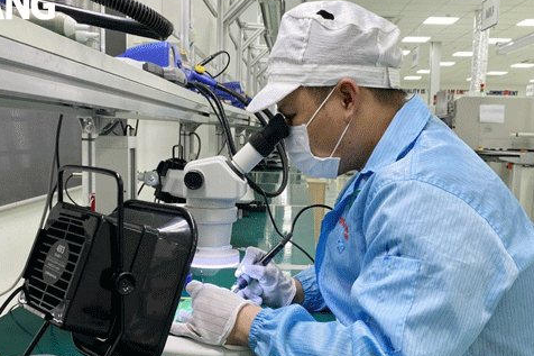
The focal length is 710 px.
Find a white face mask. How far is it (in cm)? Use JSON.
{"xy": [305, 153], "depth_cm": 135.0}
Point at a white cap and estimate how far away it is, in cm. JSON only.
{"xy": [330, 51], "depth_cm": 124.0}
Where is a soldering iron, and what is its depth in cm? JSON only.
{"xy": [261, 262], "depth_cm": 148.0}
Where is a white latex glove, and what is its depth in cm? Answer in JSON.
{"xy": [209, 313], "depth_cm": 118.5}
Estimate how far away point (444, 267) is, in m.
0.991
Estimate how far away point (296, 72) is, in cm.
126.4
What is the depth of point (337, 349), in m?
1.056
